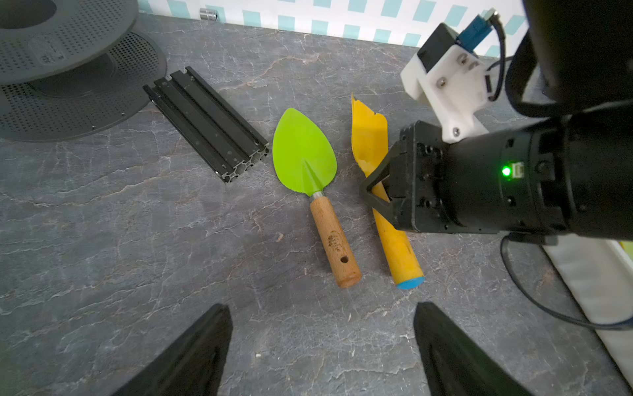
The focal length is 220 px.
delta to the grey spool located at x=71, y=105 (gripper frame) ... left 0.277 m, up 0.056 m and forward 0.199 m
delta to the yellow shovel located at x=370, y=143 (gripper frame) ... right 0.060 m, up 0.017 m and forward 0.193 m
